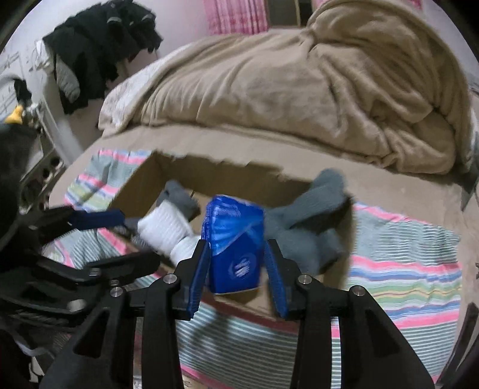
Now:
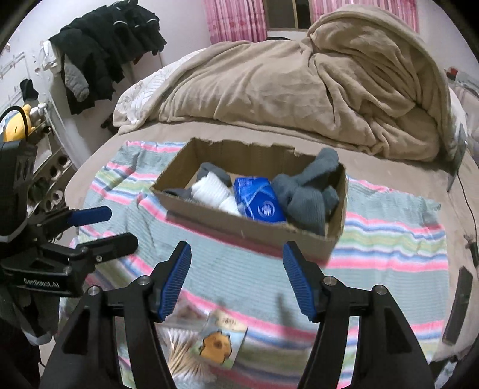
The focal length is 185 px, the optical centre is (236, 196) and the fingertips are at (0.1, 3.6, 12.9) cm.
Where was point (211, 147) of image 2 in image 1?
[175, 163]
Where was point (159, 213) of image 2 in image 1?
[118, 243]
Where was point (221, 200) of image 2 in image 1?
[174, 244]
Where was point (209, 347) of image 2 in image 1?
out of view
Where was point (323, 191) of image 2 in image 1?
[319, 236]
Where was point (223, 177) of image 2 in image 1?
[186, 204]
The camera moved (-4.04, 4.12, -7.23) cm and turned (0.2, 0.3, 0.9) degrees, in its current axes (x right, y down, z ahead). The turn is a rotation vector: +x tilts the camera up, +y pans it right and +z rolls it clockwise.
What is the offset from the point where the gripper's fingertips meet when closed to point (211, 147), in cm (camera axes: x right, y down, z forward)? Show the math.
Match in image 1: (175, 163)
Lens distortion: small
Without the rotation = (175, 163) rotated by (-0.2, -0.3, -0.9) degrees = (173, 165)
Parallax in x = 173 − 211 = -38 px
Pixels from centre = 173 − 236 = -63 px
Depth = (focal length × move right − pixels from centre × move ahead) ÷ parallax = (185 × (-4.04) − (-63) × (-7.23)) ÷ (-38) = (-747.4 − 455.49) ÷ (-38) = -1202.89 ÷ (-38) = 31.7 cm
Right of the camera ≈ -4.5 cm
Down from the camera ≈ -8.5 cm
Offset = (right, down, depth) − fingertips = (-4.5, -8.5, 31.7) − (0.1, 3.6, 12.9) = (-4.6, -12.1, 18.8) cm
Between the fingers? no
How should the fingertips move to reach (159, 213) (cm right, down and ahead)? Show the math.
Match in image 1: (118, 243)
Lens distortion: too large to triangulate
Depth by eye ≈ 29.6 cm
Right of the camera ≈ -13.2 cm
Down from the camera ≈ 3.0 cm
Offset = (right, down, depth) − fingertips = (-13.2, 3.0, 29.6) − (0.1, 3.6, 12.9) = (-13.3, -0.6, 16.7) cm
Between the fingers? no
